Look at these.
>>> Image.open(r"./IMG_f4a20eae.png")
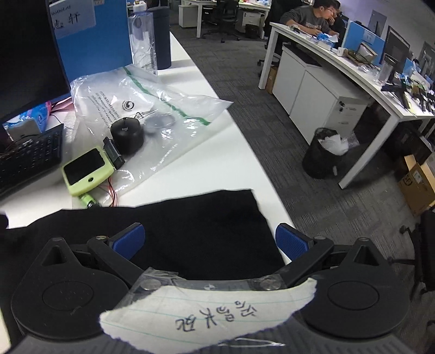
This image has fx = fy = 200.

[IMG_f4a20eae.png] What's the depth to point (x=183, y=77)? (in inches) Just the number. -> 21
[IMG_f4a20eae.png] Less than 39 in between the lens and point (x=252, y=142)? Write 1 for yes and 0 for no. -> 0
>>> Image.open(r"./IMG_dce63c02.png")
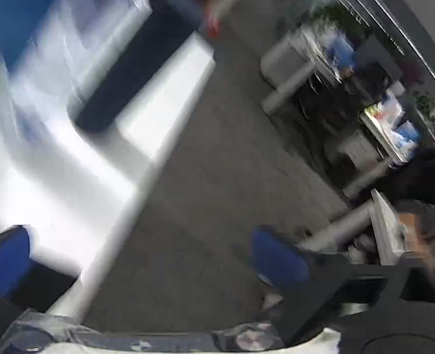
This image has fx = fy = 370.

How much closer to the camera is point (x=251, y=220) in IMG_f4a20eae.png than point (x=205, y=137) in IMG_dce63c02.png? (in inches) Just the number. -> 79
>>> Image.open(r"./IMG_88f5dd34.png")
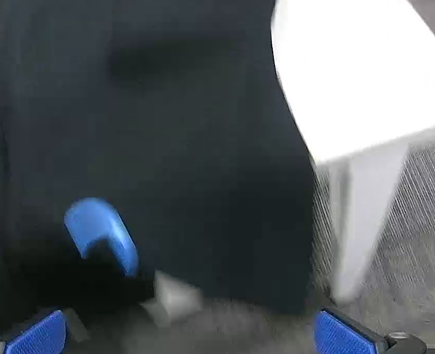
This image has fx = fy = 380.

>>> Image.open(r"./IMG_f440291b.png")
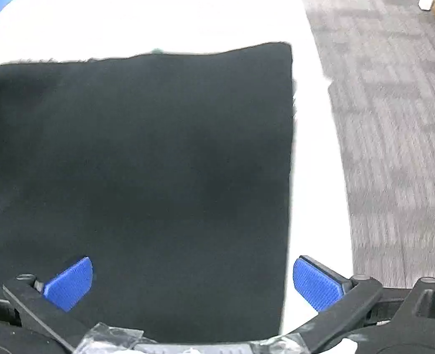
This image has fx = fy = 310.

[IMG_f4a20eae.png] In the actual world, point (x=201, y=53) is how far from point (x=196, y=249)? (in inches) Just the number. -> 119
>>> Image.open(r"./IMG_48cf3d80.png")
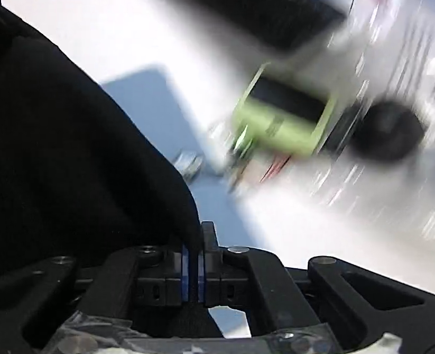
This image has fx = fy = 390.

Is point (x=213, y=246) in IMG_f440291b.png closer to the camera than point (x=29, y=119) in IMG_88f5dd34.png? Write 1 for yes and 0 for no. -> 1
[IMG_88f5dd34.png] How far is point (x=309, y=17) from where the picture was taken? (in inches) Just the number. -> 9
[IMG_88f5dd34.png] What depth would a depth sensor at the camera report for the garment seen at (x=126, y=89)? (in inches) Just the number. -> 10
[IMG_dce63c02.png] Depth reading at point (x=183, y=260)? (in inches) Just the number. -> 62
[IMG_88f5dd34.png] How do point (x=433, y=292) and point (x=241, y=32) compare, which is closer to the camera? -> point (x=241, y=32)
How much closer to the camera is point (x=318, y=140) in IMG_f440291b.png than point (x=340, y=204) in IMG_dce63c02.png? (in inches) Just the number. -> 117
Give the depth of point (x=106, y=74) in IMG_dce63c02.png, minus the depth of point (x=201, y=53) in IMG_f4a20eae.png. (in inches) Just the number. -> -86
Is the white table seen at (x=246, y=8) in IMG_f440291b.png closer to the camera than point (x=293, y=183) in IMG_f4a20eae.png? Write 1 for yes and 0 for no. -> 1
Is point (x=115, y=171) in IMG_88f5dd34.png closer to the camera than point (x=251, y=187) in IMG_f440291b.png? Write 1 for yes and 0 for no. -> 0
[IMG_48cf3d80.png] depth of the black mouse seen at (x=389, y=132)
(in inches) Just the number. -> 15
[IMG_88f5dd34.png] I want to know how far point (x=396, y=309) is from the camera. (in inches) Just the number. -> 31
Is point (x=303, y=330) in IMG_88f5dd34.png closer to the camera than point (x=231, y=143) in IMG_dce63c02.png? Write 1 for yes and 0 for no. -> 1
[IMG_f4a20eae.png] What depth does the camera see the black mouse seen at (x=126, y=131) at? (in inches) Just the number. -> 13
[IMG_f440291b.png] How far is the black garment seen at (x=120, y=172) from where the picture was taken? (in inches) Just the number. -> 9
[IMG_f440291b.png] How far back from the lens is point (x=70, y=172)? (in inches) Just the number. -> 9
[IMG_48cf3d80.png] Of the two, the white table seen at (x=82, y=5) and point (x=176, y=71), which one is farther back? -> white table seen at (x=82, y=5)
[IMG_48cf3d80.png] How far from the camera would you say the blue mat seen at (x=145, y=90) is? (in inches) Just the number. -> 17
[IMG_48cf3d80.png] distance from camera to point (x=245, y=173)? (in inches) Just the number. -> 15
